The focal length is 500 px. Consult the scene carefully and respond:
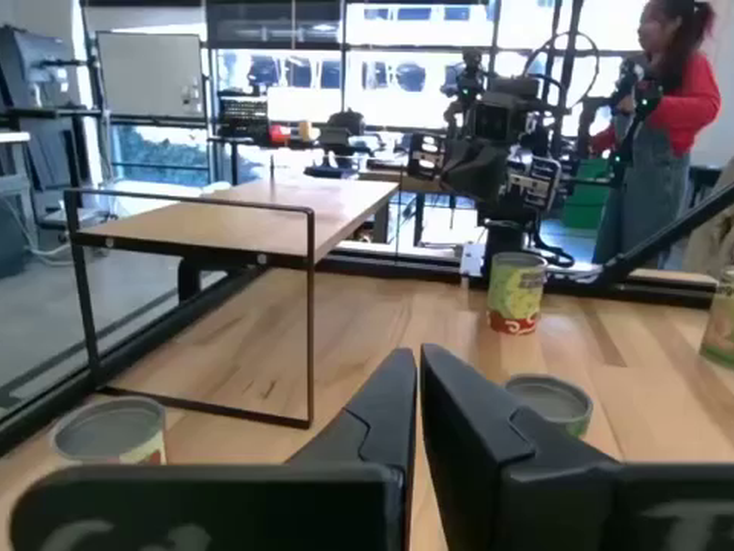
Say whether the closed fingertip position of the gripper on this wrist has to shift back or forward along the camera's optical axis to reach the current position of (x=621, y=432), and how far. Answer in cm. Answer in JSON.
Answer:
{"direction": "forward", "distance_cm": 30.1}

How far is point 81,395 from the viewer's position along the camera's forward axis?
0.423m

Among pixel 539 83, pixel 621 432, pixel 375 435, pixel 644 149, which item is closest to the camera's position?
pixel 375 435

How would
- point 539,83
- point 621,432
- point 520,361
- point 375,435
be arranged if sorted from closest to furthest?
point 375,435 < point 621,432 < point 520,361 < point 539,83

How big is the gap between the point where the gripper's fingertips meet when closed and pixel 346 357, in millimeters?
416

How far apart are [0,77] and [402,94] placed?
290.2cm

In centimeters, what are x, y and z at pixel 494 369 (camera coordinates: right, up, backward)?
(13.1, -9.7, -50.6)

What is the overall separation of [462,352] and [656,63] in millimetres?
1822

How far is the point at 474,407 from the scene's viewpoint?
7.4 centimetres

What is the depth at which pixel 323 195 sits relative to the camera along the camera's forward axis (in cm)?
60.6

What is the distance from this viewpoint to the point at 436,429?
0.087 metres

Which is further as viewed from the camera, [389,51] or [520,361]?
[389,51]

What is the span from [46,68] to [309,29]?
2.039 meters

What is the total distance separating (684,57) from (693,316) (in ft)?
5.103

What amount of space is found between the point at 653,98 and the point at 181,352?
74.38 inches

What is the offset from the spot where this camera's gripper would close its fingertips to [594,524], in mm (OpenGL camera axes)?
(7, 1, 71)

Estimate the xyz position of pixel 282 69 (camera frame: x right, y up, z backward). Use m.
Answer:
(-0.675, 1.634, -3.946)

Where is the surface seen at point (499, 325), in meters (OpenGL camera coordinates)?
(0.158, -0.060, -0.592)

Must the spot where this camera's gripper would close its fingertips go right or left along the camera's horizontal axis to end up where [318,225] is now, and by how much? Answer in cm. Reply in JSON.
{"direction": "left", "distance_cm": 5.4}

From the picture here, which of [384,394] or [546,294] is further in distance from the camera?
[546,294]

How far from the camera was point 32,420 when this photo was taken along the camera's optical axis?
0.380 m

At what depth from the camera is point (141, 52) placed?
3.983 metres

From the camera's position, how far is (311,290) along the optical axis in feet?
1.202

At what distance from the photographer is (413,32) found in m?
3.817

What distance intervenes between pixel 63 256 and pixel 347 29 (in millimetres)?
2721

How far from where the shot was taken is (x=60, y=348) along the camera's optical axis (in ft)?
7.328

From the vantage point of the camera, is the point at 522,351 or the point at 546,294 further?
the point at 546,294
